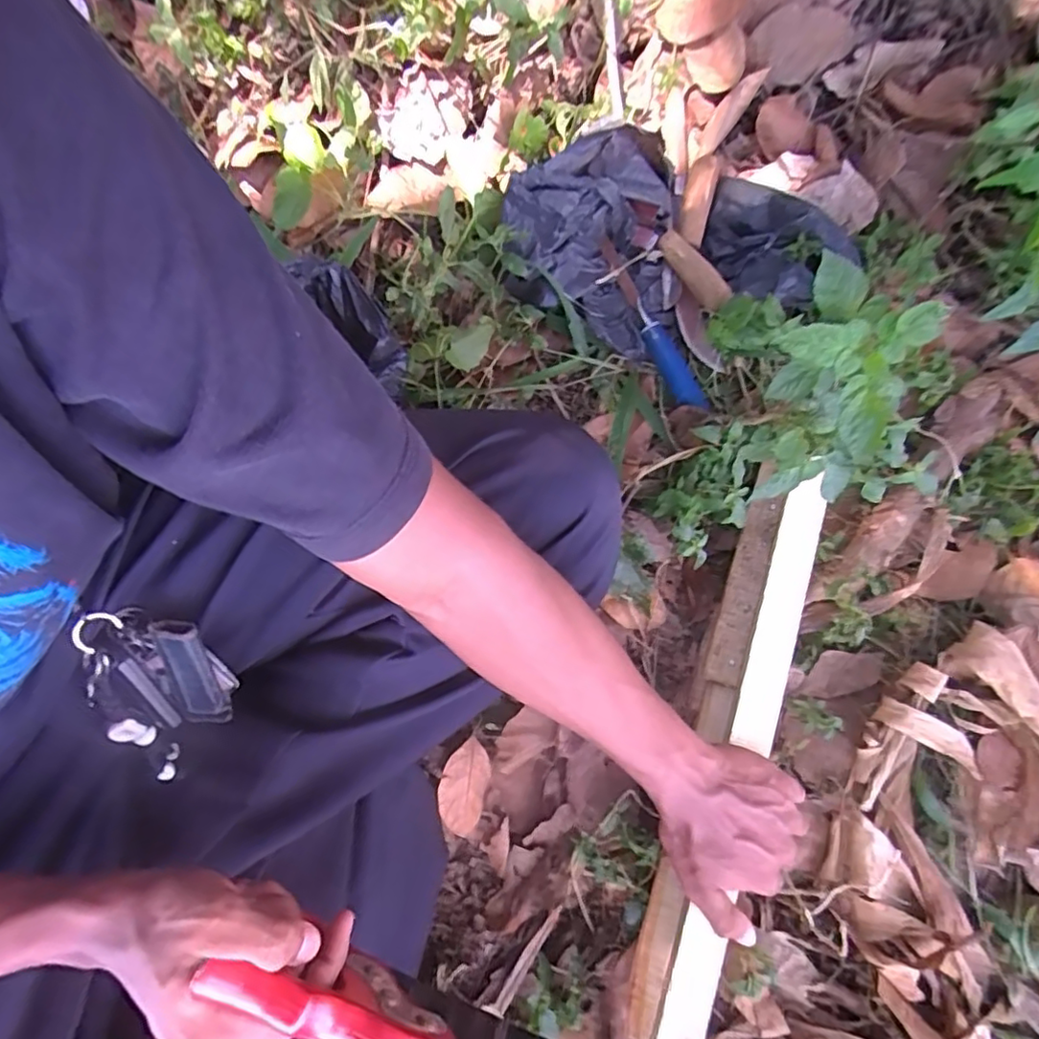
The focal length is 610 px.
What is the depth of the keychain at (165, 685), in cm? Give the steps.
Opposite edges: (92, 612), (212, 724)
Actual span ≈ 10.7 cm
Span in the image = sqrt((212 - 92)^2 + (724 - 612)^2) = 164 px
Depth = focal length * actual span / span in the image = 610 * 10.7 / 164 = 39.8 cm
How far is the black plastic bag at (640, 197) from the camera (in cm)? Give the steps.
Opposite edges: (511, 176), (806, 305)
Actual span ≈ 29.1 cm
Span in the image = sqrt((806 - 511)^2 + (305 - 176)^2) = 322 px
Depth = focal length * actual span / span in the image = 610 * 29.1 / 322 = 55.1 cm
